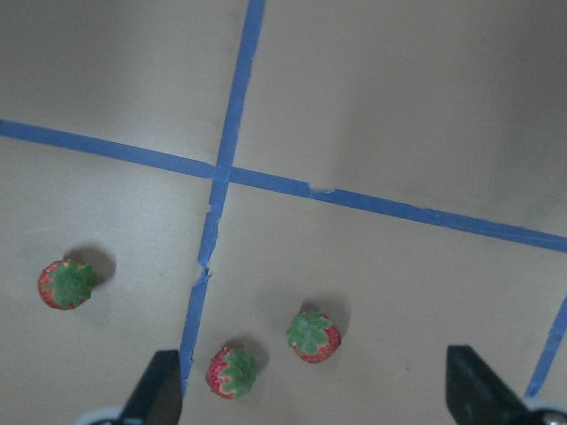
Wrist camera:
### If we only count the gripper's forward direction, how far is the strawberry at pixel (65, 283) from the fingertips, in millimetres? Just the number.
94

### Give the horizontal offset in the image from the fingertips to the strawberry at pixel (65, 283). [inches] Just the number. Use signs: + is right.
-5.4

